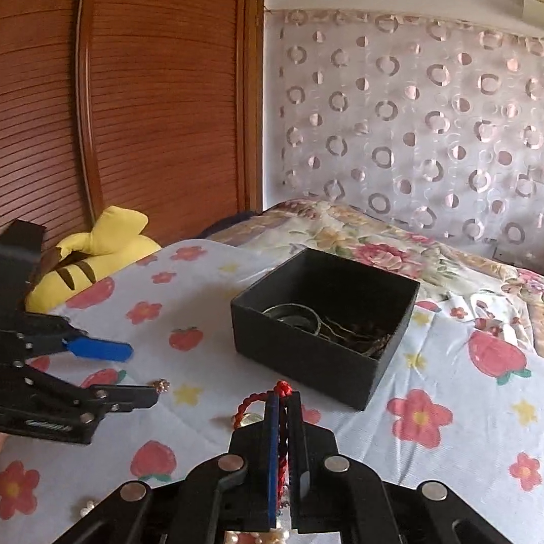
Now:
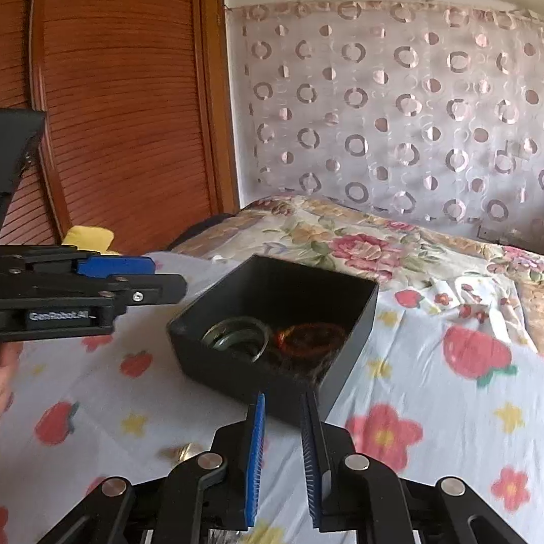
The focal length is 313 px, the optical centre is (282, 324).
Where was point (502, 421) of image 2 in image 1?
[518, 415]
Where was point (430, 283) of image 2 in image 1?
[447, 297]
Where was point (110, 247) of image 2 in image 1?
[143, 231]
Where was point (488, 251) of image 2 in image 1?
[503, 272]
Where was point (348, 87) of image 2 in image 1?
[379, 99]
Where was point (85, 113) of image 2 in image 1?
[127, 98]
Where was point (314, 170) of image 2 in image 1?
[339, 178]
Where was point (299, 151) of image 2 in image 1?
[326, 157]
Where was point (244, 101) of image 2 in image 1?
[276, 103]
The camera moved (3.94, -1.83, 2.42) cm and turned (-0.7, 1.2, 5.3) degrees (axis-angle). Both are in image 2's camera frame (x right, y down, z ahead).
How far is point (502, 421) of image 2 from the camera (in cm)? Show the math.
Same point in image 1: (518, 415)
Lens distortion: too large to triangulate
Estimated depth ≈ 19.6 cm
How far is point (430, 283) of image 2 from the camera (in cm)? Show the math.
Same point in image 1: (447, 297)
Lens distortion: too large to triangulate
Estimated depth ≈ 85.6 cm
